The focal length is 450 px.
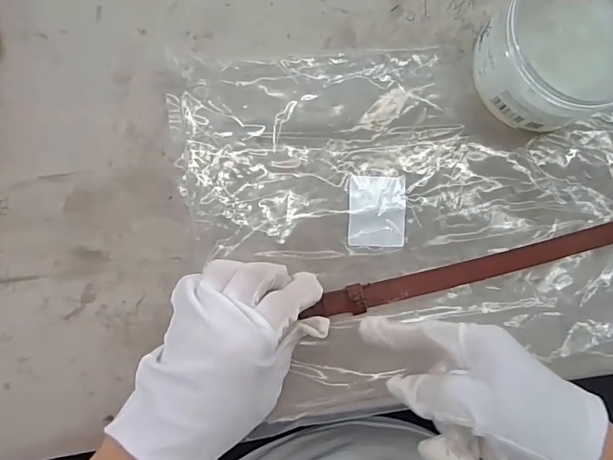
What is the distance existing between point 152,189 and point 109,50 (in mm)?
97

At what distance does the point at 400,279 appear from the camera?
0.311 meters

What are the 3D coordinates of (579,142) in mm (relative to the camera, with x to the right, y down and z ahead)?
(209, -67, 317)

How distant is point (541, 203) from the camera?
315mm

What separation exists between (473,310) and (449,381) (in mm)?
90

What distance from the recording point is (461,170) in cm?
31.6

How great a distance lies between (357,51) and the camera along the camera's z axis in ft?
1.033

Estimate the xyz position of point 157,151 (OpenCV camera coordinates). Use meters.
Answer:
(-0.096, -0.052, 0.313)

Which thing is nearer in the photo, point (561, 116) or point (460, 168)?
point (561, 116)

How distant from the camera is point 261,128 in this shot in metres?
0.315

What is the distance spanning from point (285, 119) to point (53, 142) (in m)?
0.148

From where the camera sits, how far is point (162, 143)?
0.313 meters

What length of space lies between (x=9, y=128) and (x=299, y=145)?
0.182 metres

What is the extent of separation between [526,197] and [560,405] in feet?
0.510

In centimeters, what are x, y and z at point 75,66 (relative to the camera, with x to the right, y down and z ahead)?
(-14.9, -10.8, 31.7)

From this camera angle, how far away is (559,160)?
31.5 centimetres

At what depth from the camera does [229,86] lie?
317 millimetres

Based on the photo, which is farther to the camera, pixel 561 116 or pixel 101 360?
pixel 101 360

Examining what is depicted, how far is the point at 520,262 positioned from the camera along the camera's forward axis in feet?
1.024

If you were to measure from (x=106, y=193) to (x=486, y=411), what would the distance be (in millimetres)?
263
